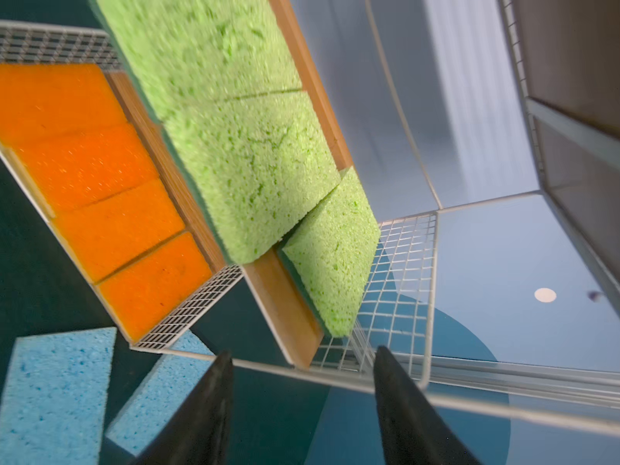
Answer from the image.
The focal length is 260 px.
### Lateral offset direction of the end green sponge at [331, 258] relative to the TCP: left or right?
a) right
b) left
a

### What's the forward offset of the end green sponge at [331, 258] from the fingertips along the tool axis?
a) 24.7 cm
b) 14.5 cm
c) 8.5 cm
c

